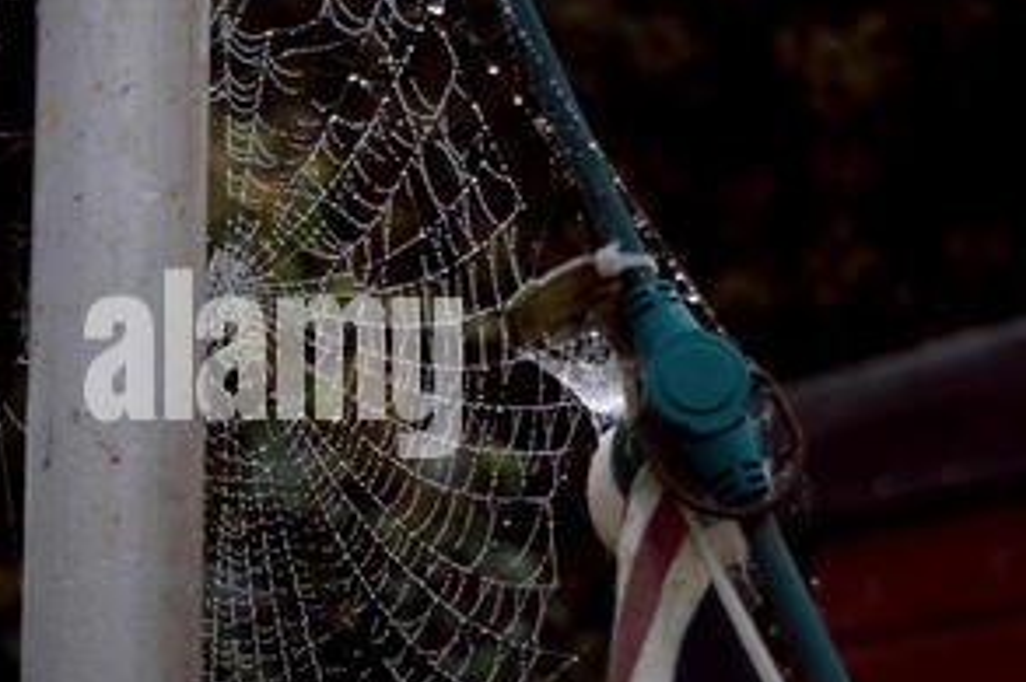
How wide does the teal plastic clamp at 695,393 measure, in inches?
1.2
Whats the length of the teal plastic clamp at 695,393
Report lengths in inches.
2.9
